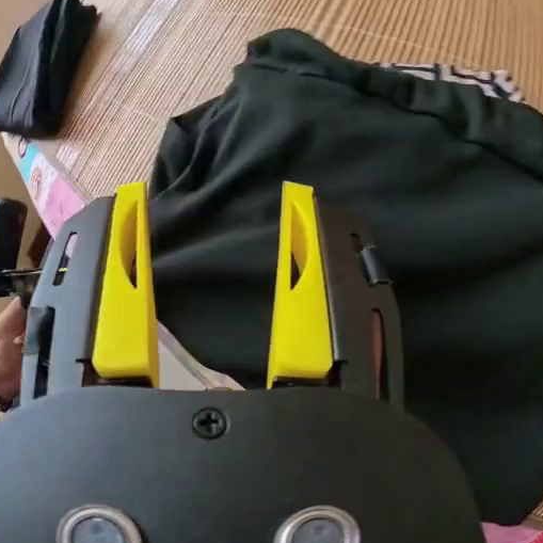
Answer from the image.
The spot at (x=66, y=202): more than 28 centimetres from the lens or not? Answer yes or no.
Yes.
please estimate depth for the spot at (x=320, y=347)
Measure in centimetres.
Maybe 7.5 centimetres.
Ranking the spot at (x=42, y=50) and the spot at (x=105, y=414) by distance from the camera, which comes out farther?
The more distant is the spot at (x=42, y=50).
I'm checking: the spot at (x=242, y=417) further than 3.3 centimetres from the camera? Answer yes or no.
Yes.
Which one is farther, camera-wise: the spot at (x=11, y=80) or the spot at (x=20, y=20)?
Looks like the spot at (x=20, y=20).
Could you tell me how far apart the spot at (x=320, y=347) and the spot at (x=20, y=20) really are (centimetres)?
About 171.9 centimetres apart.
